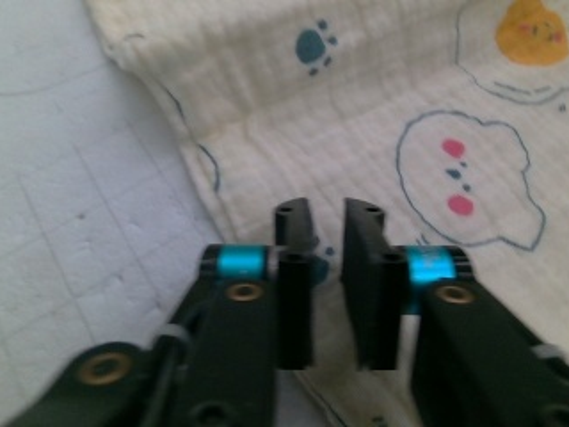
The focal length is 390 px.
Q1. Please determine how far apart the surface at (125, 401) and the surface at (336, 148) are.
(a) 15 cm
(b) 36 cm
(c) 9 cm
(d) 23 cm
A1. c

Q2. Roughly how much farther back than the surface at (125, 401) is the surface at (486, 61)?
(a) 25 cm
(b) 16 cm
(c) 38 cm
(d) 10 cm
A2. d

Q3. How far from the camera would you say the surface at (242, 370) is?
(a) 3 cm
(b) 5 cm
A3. b

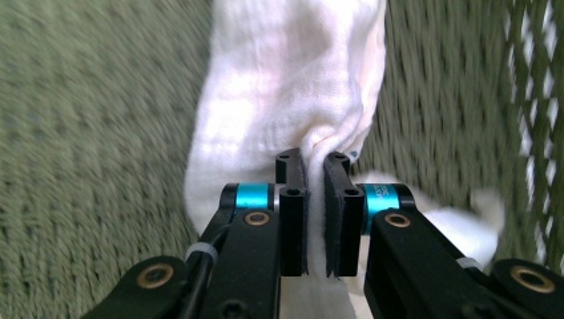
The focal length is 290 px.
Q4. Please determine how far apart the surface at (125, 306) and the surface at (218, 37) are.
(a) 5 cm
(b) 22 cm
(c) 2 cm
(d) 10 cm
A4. d

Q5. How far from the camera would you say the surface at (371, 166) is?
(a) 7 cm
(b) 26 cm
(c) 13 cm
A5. c

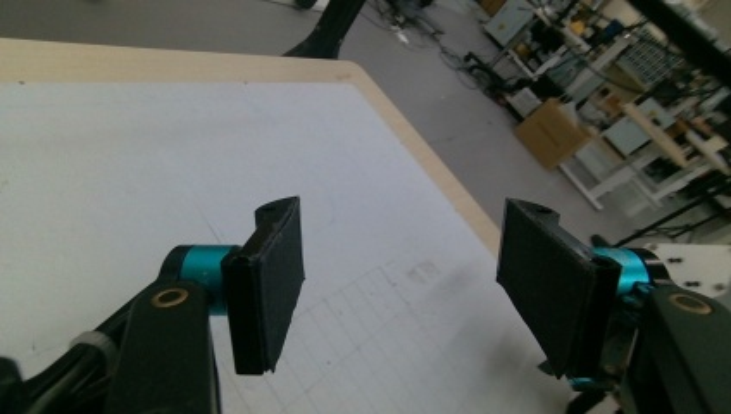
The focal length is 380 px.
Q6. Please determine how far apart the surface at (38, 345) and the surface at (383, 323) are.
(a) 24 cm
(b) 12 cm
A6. a

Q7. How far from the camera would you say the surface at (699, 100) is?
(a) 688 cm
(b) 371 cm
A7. b

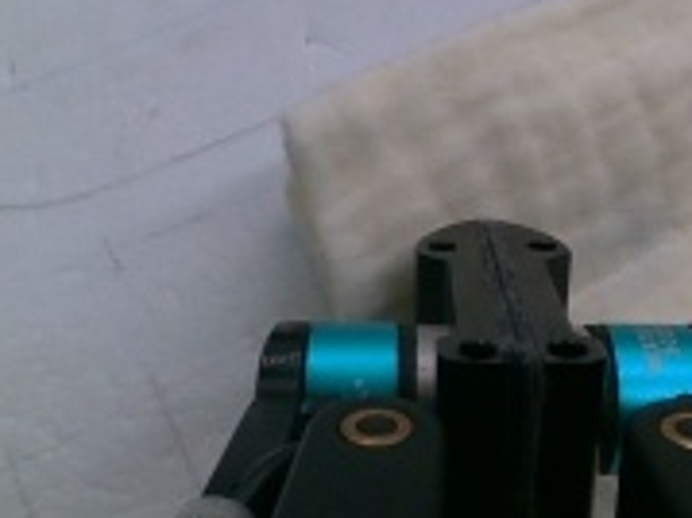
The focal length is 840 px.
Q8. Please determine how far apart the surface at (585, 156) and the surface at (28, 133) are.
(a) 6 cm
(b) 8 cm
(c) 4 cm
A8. b

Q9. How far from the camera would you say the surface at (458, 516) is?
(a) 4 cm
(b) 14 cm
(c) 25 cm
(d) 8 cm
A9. d

